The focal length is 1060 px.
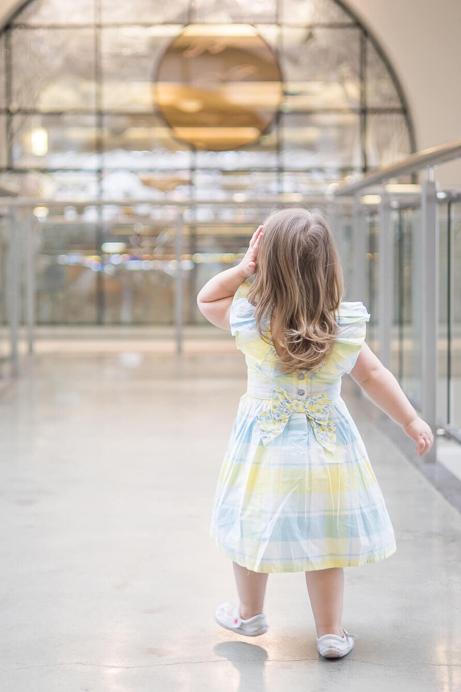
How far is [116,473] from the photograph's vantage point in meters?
3.77

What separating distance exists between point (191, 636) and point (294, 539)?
34 cm

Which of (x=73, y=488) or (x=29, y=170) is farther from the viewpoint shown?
(x=29, y=170)

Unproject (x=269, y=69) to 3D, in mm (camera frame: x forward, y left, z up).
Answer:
(11812, -431, 3088)

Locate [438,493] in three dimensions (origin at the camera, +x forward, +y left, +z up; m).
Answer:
(3.45, -0.67, -0.48)

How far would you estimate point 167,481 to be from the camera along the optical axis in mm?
3666

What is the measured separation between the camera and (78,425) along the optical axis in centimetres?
473

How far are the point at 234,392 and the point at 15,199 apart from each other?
2506 millimetres

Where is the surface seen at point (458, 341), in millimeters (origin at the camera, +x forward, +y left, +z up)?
(3923, -839, 17)

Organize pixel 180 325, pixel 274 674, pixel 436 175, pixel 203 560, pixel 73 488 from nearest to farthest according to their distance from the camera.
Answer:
1. pixel 274 674
2. pixel 203 560
3. pixel 73 488
4. pixel 180 325
5. pixel 436 175

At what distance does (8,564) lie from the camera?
8.75 ft

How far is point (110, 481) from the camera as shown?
3644 mm

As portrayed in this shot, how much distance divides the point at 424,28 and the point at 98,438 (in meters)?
8.49

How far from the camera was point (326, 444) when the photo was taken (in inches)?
81.2

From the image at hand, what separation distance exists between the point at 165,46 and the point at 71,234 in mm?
3960

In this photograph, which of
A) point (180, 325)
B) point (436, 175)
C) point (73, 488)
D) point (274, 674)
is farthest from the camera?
point (436, 175)

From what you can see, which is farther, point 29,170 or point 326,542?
point 29,170

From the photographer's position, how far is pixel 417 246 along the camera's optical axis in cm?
449

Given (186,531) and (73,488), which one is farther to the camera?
(73,488)

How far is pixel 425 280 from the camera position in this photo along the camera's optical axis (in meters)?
3.98

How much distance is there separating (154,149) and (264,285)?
10.2 m

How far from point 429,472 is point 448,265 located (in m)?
0.78

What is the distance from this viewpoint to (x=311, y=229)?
79.4 inches
